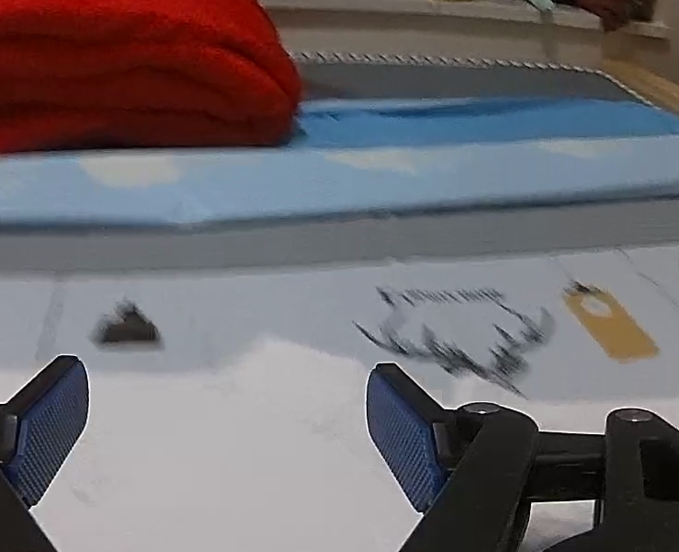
1. Of the spot at (617, 257) and the shirt located at (237, 452), which one is farther from the camera? Answer in a sentence.
In this photo, of the shirt located at (237, 452) and the spot at (617, 257), the more distant one is the spot at (617, 257).
2. How far is the spot at (193, 69) from where the picture was taken? [metres] Round it. Answer in a sentence.
Looking through the camera, the spot at (193, 69) is about 0.84 m away.
3. does the camera sit more than 3 m from the spot at (537, 52)
No.
4. The spot at (328, 85) or the spot at (27, 335): which one is farther away from the camera? Answer in a sentence.
Of the spot at (328, 85) and the spot at (27, 335), the camera is farther from the spot at (328, 85).
5. How much distance separates the camera from the spot at (587, 49)? [metres] Round it. Answer in a sentence.
The photo places the spot at (587, 49) at a depth of 1.50 m.
